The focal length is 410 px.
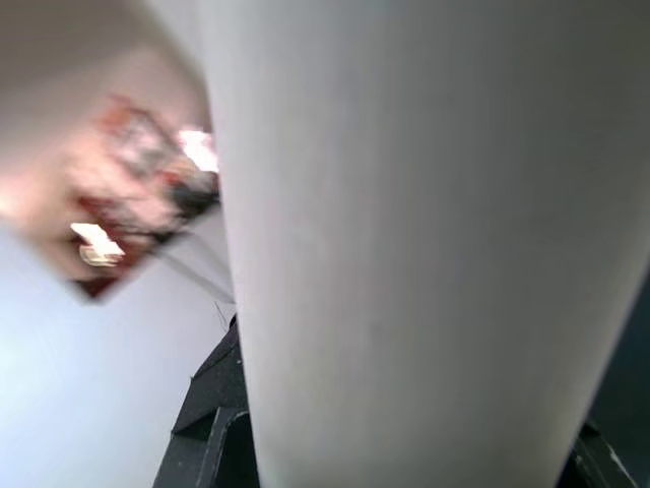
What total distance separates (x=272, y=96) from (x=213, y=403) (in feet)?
0.155

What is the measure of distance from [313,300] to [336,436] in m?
0.022

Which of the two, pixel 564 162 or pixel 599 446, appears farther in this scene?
pixel 599 446

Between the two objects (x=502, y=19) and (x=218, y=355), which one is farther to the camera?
(x=218, y=355)

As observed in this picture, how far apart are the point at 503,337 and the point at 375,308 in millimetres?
15

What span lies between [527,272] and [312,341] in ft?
0.085

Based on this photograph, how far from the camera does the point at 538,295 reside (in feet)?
0.150

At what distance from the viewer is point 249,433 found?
0.206 feet

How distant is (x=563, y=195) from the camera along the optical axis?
4.1 centimetres

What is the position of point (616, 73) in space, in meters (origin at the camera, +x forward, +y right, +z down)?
(0.038, 0.027, -0.015)

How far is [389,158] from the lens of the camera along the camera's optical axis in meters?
0.039

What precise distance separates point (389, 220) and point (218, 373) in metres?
0.044

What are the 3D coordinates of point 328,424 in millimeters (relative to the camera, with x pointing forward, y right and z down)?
(56, 0, 26)

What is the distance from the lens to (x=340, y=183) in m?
0.041

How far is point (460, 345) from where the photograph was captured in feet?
0.155

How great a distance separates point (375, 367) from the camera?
49 mm

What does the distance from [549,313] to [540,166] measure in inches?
0.71

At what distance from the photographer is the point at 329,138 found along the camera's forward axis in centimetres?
4.0

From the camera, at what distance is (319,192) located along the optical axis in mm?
43

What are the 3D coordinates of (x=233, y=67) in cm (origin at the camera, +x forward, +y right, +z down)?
(4.3, -1.0, -1.7)

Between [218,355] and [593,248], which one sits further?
[218,355]
